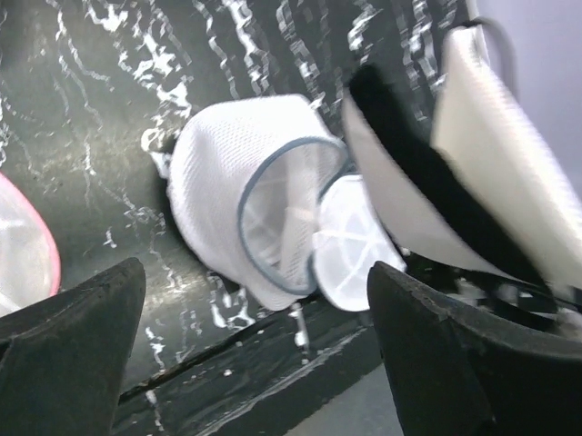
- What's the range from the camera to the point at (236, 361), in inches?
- 15.6 in.
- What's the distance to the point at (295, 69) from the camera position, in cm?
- 44.1 cm, roughly.
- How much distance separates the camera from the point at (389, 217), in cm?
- I'd estimate 17.8 cm.
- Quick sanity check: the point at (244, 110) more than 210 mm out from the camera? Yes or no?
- Yes
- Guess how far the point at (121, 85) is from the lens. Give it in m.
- Somewhere near 0.342 m.
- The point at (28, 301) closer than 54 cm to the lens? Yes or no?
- Yes
